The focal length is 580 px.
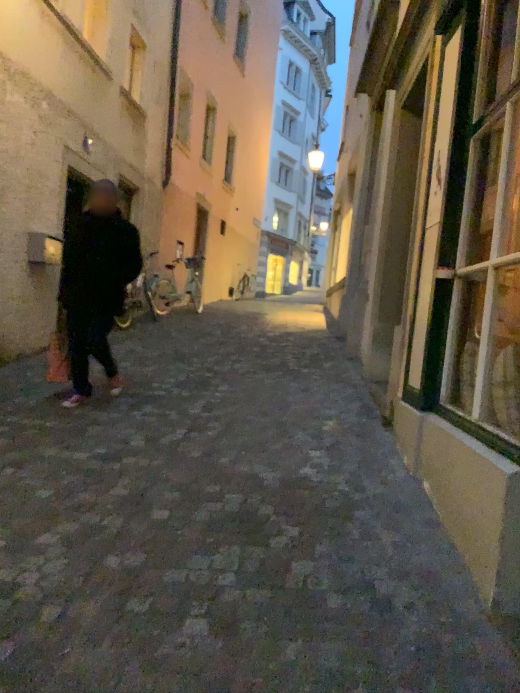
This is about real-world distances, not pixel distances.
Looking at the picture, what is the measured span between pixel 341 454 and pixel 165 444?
1.12 m

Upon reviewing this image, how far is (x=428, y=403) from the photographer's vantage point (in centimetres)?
322

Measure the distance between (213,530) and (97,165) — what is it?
9.35 feet

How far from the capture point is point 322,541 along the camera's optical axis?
2.55m

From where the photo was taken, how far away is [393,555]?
2467mm

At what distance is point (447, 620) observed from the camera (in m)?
2.06

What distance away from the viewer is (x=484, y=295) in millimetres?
2793

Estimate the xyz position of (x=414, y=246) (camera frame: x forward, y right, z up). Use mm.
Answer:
(3541, 950, 566)

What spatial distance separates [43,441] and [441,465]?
2337 millimetres

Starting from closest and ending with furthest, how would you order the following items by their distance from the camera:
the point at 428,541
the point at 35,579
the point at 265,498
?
the point at 35,579 < the point at 428,541 < the point at 265,498

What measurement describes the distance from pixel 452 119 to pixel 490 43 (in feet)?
1.36

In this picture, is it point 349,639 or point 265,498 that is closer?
point 349,639

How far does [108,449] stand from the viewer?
3.53 metres

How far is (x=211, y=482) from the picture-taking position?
315 cm

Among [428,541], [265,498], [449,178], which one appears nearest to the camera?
[428,541]

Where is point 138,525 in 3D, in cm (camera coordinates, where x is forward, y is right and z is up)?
(264, -55, -85)

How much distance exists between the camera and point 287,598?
2.12 metres

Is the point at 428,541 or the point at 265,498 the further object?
the point at 265,498

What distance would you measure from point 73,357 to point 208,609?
2.70m

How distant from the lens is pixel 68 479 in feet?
10.0

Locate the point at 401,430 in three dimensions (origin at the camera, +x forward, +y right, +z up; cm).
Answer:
(366, 90, -58)

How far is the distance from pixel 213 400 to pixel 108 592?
8.49 ft

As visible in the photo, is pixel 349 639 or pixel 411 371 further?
pixel 411 371
